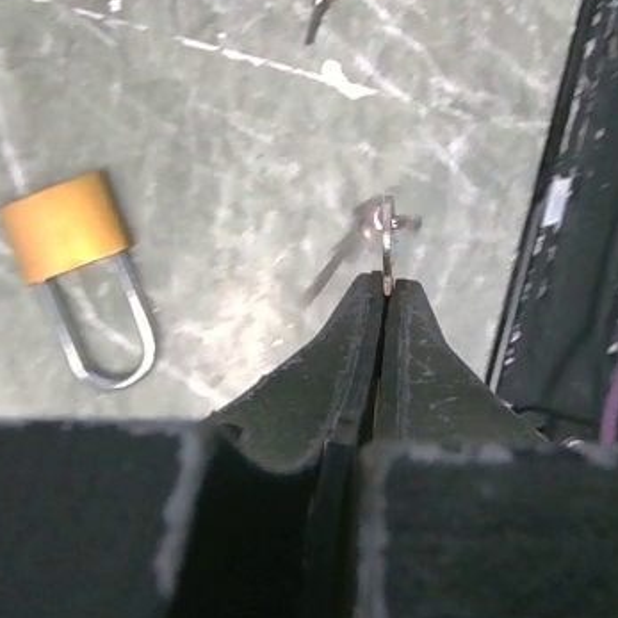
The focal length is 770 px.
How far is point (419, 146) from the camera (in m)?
0.441
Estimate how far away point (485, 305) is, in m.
0.440
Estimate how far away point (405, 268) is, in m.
0.436
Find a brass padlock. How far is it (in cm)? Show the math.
Location: (63, 225)
Edge pixels: (49, 187), (124, 387)
Size in pixels = sqrt((124 - 49)^2 + (387 - 187)^2) = 214 px
Actual size ≈ 11.5 cm
Distance = focal length * actual size / size in pixels = 770 * 11.5 / 214 = 41.4 cm
